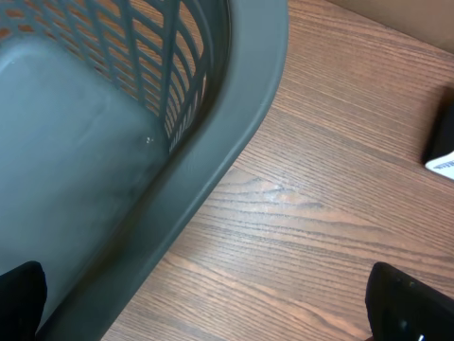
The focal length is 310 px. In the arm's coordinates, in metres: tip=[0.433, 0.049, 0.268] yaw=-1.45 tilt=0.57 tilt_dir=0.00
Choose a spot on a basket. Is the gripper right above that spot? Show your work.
Basket: pixel (208, 180)
Going straight down, the gripper lands at: (182, 225)
Offset right in the image ≈ 0.002 m
Offset up in the image ≈ 0.029 m
Image right, in the arm's axes = (cos(yaw), sin(yaw)) = (cos(-1.45), sin(-1.45)) = (0.121, -0.993)
Image up, in the arm's axes = (-sin(yaw), cos(yaw)) = (0.993, 0.121)
Move = offset right × image right + offset up × image up = 0.002 × (0.121, -0.993) + 0.029 × (0.993, 0.121) = (0.029, 0.002) m
New position = tip + move = (0.433, 0.049) + (0.029, 0.002) = (0.462, 0.051) m
Distance to move = √(0.029² + 0.002²) = 0.029 m
Lined up (within 0.02 m)? 0.029 ≥ 0.02, so no
